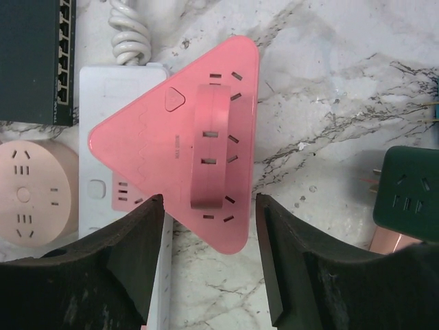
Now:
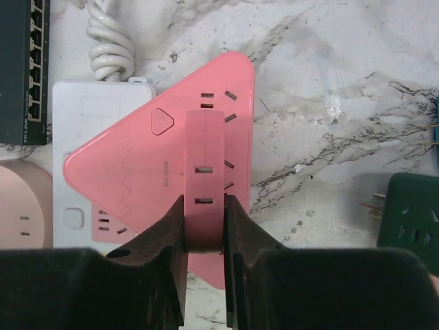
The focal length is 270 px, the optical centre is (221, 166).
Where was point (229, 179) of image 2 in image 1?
[234, 152]
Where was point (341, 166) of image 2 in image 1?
[342, 143]
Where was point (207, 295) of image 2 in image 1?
[216, 265]
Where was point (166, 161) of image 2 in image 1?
[176, 134]
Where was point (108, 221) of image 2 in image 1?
[127, 192]
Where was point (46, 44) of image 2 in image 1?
[72, 35]
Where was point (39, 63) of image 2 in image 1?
[67, 52]
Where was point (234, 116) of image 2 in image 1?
[240, 95]
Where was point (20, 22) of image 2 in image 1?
[50, 15]
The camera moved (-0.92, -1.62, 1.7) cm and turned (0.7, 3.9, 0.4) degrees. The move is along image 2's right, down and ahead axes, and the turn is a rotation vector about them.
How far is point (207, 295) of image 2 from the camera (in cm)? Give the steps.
Same point in image 1: (216, 265)
Lens distortion: small
With the camera's turn undone = (216, 265) rotated by (-0.7, -3.9, -0.4) degrees = (198, 269)
Shift in y = 269 - 295 = -26 px
Pixels from centre = 269 - 166 = 103 px
Depth = (focal length * move down - pixels from centre * move ahead) / shift = (270 * (-1.62) - 103 * 1.7) / (-26) = (-437.4 - 175.1) / (-26) = -612.5 / (-26) = 23.6 cm
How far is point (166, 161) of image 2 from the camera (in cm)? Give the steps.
Same point in image 1: (176, 134)
Lens distortion: small
With the camera's turn undone = (176, 134) rotated by (-0.7, -3.9, -0.4) degrees = (157, 137)
Shift in y = 137 - 161 = -24 px
Pixels from centre = 137 - 166 = -29 px
Depth = (focal length * move down - pixels from centre * move ahead) / shift = (270 * (-1.62) - (-29) * 1.7) / (-24) = (-437.4 - (-49.3)) / (-24) = -388.1 / (-24) = 16.2 cm
